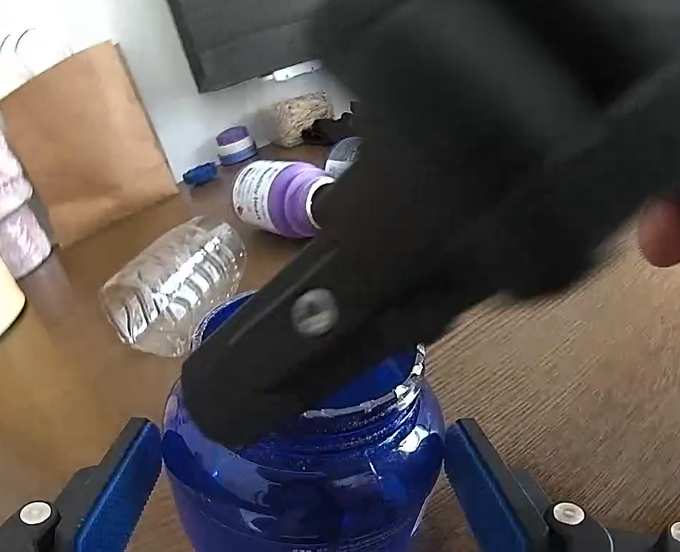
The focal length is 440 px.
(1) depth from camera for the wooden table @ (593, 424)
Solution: 16.2 centimetres.
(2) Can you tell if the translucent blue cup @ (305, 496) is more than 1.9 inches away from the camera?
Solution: Yes.
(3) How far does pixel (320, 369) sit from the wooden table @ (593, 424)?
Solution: 16.1 centimetres.
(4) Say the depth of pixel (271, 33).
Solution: 55.9 centimetres.
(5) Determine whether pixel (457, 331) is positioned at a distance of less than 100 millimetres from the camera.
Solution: No.
